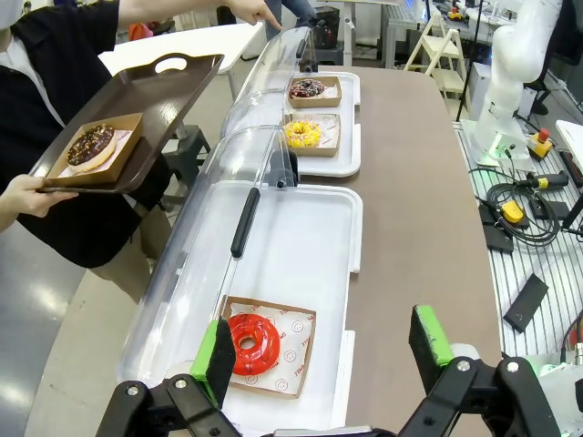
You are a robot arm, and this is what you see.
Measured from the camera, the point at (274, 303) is 18.6 in away.
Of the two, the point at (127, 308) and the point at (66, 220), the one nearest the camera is the point at (66, 220).
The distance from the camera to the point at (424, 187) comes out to 25.3 in.
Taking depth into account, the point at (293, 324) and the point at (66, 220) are 18.9 in apart.
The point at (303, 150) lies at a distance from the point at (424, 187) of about 10.5 in.
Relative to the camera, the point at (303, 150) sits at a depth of 27.4 in.
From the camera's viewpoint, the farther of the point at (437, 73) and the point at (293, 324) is the point at (437, 73).
